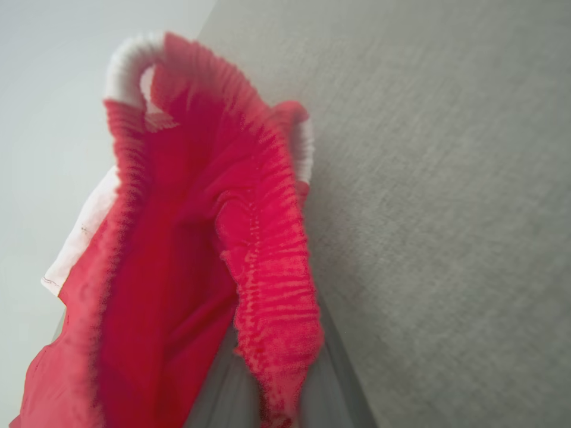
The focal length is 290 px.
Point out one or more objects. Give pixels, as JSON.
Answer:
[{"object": "ruffled waistband", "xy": [266, 286]}]

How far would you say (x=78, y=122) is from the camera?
0.48 m

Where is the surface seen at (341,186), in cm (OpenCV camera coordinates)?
(2.0, -0.9, 10.5)

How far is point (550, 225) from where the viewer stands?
2.47 inches

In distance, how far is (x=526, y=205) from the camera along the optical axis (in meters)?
0.07

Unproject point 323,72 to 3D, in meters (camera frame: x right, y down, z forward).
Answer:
(0.017, -0.063, 0.135)

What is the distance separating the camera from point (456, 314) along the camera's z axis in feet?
0.22

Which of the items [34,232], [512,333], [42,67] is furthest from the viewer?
[34,232]

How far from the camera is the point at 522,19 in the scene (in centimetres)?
8.3

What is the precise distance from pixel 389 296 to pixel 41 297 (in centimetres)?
74.7

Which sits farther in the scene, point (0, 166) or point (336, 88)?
point (0, 166)

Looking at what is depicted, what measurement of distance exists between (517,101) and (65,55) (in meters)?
0.56

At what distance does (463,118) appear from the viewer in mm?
84

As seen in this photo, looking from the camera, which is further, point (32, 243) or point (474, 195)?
point (32, 243)

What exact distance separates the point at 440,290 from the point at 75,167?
1.963ft

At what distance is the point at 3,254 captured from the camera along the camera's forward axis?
20.13 inches

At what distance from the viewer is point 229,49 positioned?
234mm

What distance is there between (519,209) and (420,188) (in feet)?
0.08
